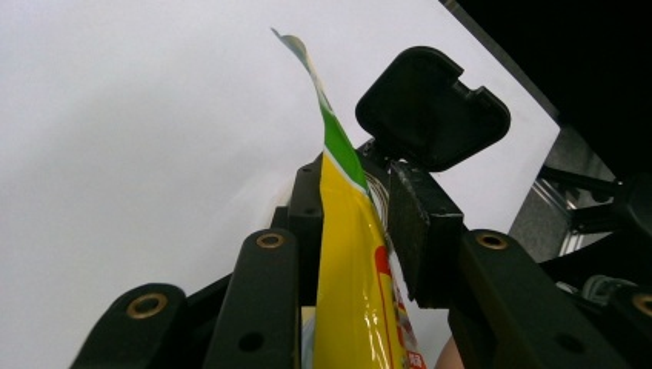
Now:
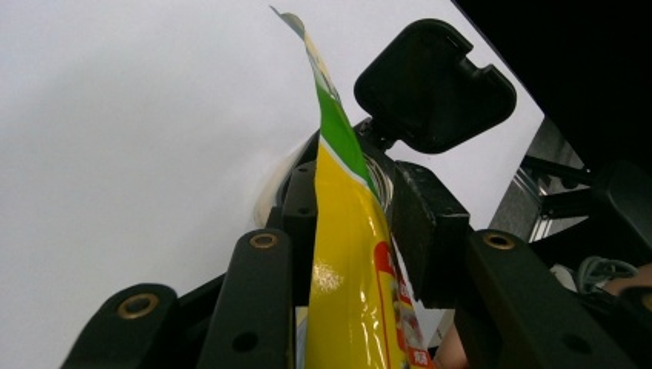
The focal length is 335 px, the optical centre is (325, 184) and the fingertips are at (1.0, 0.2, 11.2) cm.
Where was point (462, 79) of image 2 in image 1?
[455, 100]
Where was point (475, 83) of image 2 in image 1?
[469, 104]
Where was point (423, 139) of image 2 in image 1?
[425, 157]
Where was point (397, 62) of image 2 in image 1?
[393, 86]
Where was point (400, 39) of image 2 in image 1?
[394, 65]
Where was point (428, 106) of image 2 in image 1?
[426, 127]
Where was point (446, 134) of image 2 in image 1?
[446, 153]
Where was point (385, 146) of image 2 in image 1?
[388, 166]
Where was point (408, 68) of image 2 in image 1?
[403, 92]
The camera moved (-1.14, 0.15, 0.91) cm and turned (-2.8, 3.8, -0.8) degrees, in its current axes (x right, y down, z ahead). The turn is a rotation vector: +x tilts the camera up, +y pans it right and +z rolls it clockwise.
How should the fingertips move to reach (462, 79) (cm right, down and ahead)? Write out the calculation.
In image 1: (455, 100)
Lens distortion: small
With the camera's turn undone = (455, 100) rotated by (2.8, -3.8, 0.8) degrees = (433, 86)
Shift in x = 433 - 462 = -29 px
Pixels from centre = 433 - 325 = 108 px
Depth = (focal length × move right - pixels from centre × move ahead) / shift = (335 × (-1.14) - 108 × 0.91) / (-29) = (-381.9 - 98.28) / (-29) = -480.18 / (-29) = 16.6 cm
Right of the camera = (x - centre x) × depth / focal length = (462 - 325) × 16.6 / 335 = 6.8 cm
Down from the camera = (y - centre y) × depth / focal length = (79 - 184) × 16.6 / 335 = -5.2 cm
From the fingertips = (right, down, depth) - fingertips = (6.8, -5.2, 16.6) - (1.0, 0.2, 11.2) = (5.8, -5.4, 5.4) cm
Between the fingers? no
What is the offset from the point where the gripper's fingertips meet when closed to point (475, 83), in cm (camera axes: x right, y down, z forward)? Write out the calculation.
In image 1: (469, 104)
Lens distortion: small
With the camera's turn undone = (469, 104) rotated by (2.8, -3.8, 0.8) degrees = (446, 91)
Shift in x = 446 - 475 = -29 px
Pixels from centre = 446 - 325 = 121 px
Depth = (focal length × move right - pixels from centre × move ahead) / shift = (335 × (-1.14) - 121 × 0.91) / (-29) = (-381.9 - 110.11) / (-29) = -492.01 / (-29) = 17.0 cm
Right of the camera = (x - centre x) × depth / focal length = (475 - 325) × 17.0 / 335 = 7.6 cm
Down from the camera = (y - centre y) × depth / focal length = (83 - 184) × 17.0 / 335 = -5.1 cm
From the fingertips = (right, down, depth) - fingertips = (7.6, -5.1, 17.0) - (1.0, 0.2, 11.2) = (6.6, -5.3, 5.8) cm
Between the fingers? no
